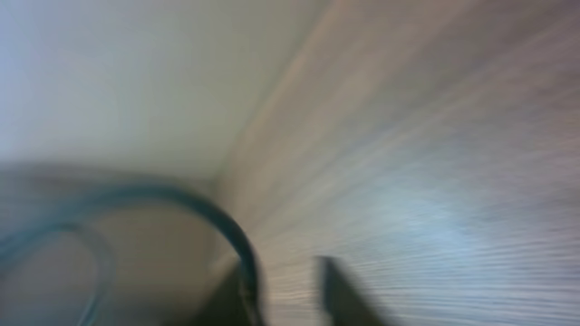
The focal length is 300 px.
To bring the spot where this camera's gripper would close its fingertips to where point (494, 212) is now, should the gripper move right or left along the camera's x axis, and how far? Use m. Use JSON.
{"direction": "right", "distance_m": 0.129}

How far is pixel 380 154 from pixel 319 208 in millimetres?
119

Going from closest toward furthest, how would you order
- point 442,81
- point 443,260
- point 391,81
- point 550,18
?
1. point 550,18
2. point 443,260
3. point 442,81
4. point 391,81

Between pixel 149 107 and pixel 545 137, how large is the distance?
0.646m

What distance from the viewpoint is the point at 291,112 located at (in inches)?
19.06

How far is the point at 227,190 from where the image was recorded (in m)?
0.807

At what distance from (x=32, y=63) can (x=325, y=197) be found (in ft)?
1.823

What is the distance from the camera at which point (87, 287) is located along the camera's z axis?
0.771m

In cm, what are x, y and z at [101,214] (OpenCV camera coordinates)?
(-53.5, 15.0, 84.4)

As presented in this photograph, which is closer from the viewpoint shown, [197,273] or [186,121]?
[186,121]

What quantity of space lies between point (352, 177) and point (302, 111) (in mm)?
167

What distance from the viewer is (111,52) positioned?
1.612 feet

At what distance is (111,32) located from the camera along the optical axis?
1.493 ft

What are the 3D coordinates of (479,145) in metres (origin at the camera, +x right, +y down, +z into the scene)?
(0.129, -0.011, 0.196)

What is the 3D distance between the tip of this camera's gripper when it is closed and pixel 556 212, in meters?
0.155

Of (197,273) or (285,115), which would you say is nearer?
(285,115)

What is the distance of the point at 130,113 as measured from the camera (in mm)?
642

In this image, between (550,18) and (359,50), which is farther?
(359,50)

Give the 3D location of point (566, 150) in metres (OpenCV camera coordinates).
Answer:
(0.148, -0.006, 0.154)

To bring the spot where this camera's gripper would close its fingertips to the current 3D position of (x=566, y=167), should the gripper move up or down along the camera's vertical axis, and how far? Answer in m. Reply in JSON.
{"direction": "up", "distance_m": 0.032}

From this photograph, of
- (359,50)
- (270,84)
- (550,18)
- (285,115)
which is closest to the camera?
(550,18)

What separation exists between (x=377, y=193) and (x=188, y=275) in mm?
770

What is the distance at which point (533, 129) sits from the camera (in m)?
0.169

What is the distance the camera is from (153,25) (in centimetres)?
44.9

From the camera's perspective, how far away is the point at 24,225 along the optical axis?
2.537 ft

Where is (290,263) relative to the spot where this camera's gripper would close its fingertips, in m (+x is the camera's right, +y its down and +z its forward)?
(0.005, 0.109, 0.323)

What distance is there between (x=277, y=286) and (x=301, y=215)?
12.5cm
